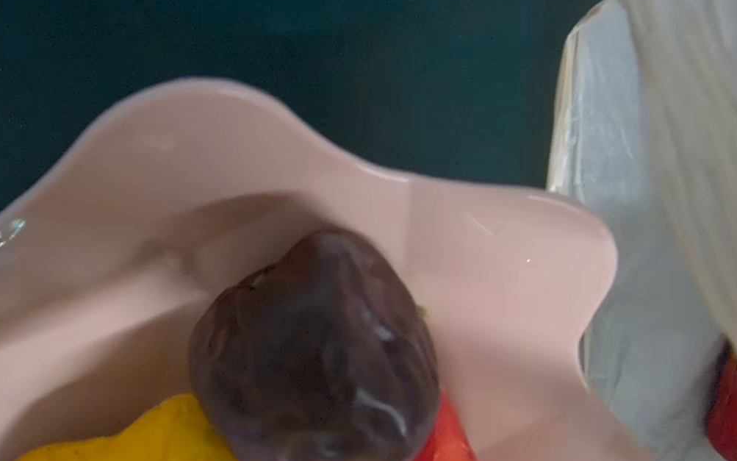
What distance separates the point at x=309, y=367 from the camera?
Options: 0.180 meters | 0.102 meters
0.102 meters
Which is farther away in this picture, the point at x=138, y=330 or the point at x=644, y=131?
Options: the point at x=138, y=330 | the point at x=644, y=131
the point at x=644, y=131
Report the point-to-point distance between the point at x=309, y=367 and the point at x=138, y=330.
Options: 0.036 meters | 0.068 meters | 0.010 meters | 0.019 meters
0.068 meters
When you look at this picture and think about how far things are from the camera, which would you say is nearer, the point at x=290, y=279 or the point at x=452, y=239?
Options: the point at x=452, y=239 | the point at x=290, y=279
the point at x=290, y=279
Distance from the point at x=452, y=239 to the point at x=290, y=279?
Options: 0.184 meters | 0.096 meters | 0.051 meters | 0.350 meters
0.051 meters
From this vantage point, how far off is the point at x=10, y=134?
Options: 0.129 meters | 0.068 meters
0.129 meters
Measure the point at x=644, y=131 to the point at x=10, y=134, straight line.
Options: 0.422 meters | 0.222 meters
0.222 meters
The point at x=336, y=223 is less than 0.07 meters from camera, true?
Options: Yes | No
No
